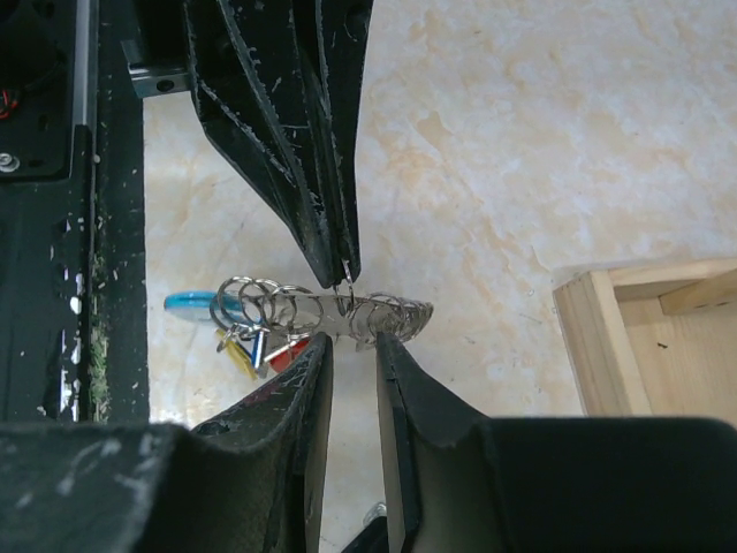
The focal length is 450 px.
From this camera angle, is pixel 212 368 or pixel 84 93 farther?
pixel 84 93

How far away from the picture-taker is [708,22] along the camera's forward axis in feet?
1.69

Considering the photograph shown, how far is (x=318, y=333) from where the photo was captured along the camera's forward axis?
5.84 inches

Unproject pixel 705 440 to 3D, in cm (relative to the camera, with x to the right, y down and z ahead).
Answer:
(2.5, 1.2, 3.4)

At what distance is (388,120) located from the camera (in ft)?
1.30

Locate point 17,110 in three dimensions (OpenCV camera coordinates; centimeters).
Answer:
(-26.3, -12.8, 33.4)

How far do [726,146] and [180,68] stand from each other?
52.8cm

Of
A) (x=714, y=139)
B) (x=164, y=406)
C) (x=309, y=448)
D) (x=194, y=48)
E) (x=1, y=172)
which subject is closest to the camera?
(x=309, y=448)

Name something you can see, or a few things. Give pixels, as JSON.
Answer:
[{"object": "keyring", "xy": [369, 311]}, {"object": "keys", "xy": [251, 348]}]

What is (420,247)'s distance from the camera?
362mm

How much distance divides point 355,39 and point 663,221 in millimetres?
397

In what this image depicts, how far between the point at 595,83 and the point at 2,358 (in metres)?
0.56

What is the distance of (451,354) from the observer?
337mm

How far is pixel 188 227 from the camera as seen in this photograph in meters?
0.34

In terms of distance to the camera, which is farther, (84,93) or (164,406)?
(84,93)

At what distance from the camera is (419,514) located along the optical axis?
6.4 centimetres

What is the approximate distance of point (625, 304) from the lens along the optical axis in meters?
0.37

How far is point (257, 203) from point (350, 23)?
24.2 cm
